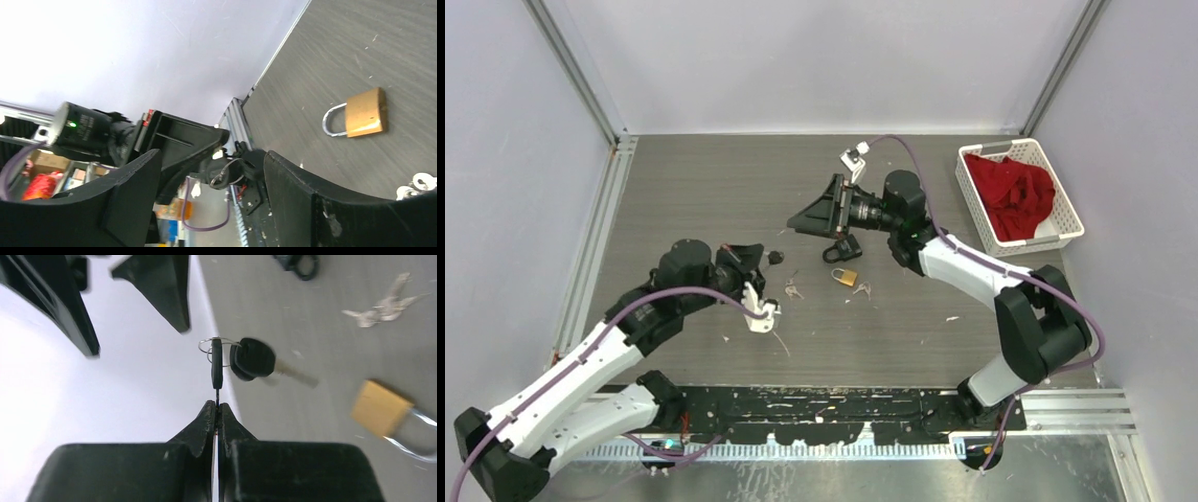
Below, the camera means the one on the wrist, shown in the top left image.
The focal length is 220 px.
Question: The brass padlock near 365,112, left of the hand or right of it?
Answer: Right, I think.

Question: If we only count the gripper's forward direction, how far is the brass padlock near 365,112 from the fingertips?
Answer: 0.133 m in the pointing direction.

